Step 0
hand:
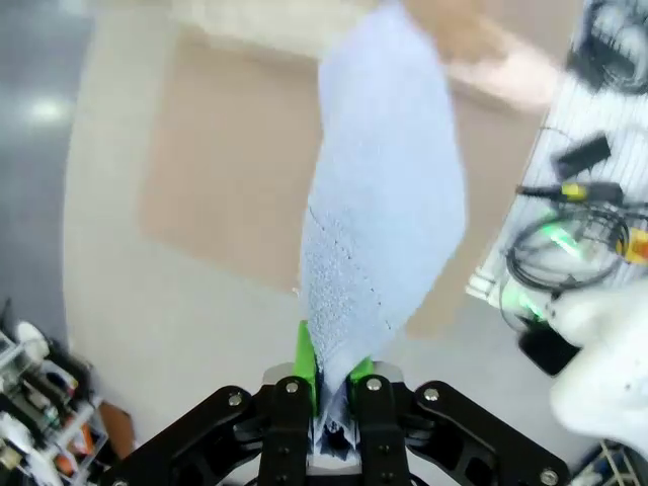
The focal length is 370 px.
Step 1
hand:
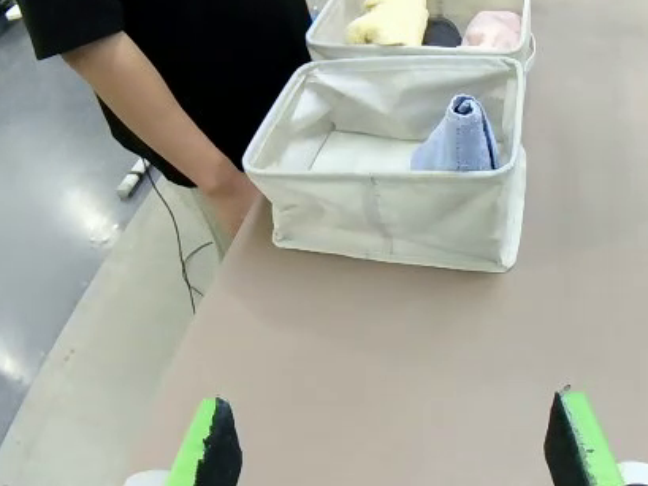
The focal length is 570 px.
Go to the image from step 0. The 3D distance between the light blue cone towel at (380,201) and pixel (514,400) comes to 195.4 cm.
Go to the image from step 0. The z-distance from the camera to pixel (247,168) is 56.1 cm.
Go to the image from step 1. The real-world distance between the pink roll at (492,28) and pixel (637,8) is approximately 42.6 cm.
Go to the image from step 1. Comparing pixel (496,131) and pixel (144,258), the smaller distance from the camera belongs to pixel (496,131).
